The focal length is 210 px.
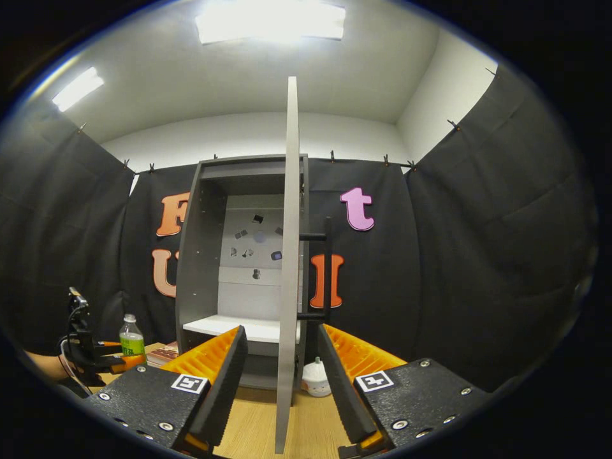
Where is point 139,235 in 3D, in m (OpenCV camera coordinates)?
(-1.007, 0.036, 0.944)

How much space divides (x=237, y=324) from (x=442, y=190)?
1.178m

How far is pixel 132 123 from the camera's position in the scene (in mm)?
1600

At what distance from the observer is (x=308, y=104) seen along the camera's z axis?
6.230 feet

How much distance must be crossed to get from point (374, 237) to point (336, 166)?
55.0cm

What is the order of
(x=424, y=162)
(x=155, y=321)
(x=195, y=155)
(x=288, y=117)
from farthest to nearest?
(x=195, y=155), (x=424, y=162), (x=155, y=321), (x=288, y=117)

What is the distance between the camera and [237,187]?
2.528 feet

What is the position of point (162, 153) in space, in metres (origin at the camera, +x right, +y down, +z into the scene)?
(-1.563, -0.998, 1.720)

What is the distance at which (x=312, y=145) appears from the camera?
1.863m

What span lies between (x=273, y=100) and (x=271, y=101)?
0.032 m

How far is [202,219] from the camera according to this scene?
66.7 centimetres

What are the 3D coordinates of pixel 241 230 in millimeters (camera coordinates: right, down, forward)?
(-277, 4, 853)

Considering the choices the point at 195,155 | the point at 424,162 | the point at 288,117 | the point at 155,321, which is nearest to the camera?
the point at 288,117

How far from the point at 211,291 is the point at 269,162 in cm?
58.9

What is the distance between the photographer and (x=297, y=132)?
231 mm

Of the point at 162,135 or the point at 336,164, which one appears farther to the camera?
the point at 162,135

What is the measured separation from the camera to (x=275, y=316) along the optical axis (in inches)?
29.60

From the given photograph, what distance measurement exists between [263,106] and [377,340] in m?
2.612

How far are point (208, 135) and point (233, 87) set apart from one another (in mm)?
689

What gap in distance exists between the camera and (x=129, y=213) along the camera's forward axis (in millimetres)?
972

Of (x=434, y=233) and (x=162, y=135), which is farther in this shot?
(x=162, y=135)

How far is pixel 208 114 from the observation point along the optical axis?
1.921 metres
